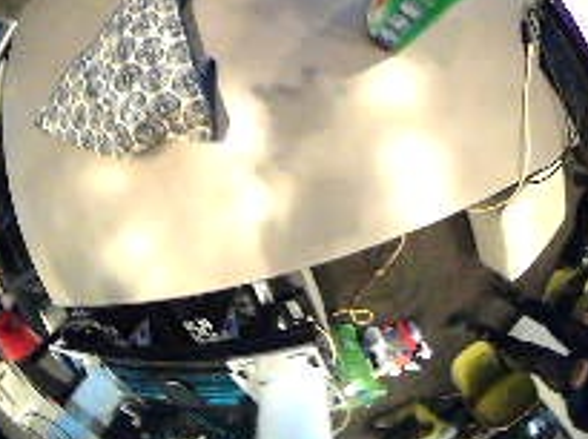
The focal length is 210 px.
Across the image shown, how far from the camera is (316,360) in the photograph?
0.898ft

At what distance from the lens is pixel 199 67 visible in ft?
0.65

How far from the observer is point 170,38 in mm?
175

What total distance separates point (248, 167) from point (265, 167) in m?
0.02

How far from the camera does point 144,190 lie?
269mm

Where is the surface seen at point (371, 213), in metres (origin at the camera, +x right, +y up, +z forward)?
(0.103, 0.006, 0.279)

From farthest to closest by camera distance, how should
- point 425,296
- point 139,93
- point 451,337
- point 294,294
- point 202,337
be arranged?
point 451,337 → point 425,296 → point 294,294 → point 202,337 → point 139,93

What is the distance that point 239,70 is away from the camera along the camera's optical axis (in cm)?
22.1

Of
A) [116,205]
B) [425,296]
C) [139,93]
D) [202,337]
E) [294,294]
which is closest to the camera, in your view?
[139,93]

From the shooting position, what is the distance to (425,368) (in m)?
1.45

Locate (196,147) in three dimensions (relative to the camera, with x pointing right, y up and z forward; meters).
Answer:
(-0.125, 0.088, 0.251)

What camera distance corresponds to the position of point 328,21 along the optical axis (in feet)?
0.65

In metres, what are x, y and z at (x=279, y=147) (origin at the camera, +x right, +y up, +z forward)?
(-0.018, 0.086, 0.251)

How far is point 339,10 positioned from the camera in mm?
193

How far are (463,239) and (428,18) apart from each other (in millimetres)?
1355

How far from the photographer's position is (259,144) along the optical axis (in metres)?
0.25

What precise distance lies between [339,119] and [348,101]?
0.03 meters

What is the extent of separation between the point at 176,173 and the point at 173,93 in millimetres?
107

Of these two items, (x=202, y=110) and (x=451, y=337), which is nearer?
(x=202, y=110)

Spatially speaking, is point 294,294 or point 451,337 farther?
point 451,337

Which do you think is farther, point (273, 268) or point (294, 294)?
point (294, 294)

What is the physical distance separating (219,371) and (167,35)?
475 mm

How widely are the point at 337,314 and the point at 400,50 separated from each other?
1283mm
